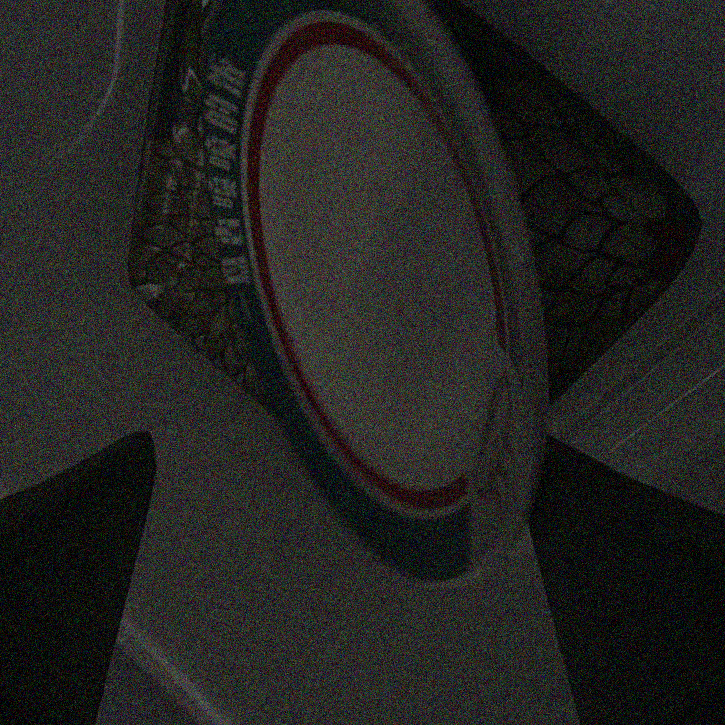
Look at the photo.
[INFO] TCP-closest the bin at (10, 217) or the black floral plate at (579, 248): The black floral plate.
